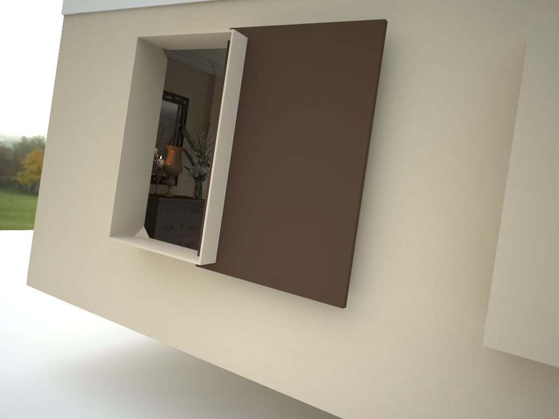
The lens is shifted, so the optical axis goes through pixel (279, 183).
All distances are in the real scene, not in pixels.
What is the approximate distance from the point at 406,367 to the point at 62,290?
109 inches

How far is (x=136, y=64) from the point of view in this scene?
3.20 meters

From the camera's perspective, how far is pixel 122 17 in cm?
368

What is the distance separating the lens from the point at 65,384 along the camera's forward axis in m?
3.96

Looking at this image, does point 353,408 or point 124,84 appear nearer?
point 353,408

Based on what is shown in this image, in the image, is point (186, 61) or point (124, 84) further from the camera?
point (186, 61)

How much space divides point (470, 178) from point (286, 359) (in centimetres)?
141

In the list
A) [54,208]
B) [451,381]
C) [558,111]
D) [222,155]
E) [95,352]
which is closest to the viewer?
[558,111]

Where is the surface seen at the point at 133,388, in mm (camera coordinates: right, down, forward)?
(-1225, 1722, 4056)

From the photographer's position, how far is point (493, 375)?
217 cm

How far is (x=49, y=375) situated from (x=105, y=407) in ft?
2.40

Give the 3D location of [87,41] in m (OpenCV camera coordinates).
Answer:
(-1.54, -1.14, 3.89)

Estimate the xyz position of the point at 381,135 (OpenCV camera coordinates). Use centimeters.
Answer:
(53, -25, 253)

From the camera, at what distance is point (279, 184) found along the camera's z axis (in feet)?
8.82

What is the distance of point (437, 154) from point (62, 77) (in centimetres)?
316

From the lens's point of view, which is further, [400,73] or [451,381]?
[400,73]

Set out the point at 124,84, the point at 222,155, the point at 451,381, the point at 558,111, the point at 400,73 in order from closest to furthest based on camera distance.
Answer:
1. the point at 558,111
2. the point at 451,381
3. the point at 400,73
4. the point at 222,155
5. the point at 124,84

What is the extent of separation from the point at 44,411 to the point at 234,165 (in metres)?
2.37

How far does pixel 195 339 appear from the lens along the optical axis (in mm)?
3090

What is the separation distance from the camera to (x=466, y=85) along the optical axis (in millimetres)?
2323

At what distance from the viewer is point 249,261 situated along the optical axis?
276cm

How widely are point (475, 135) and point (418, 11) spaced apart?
715mm

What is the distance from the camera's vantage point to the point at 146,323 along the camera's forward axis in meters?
3.33
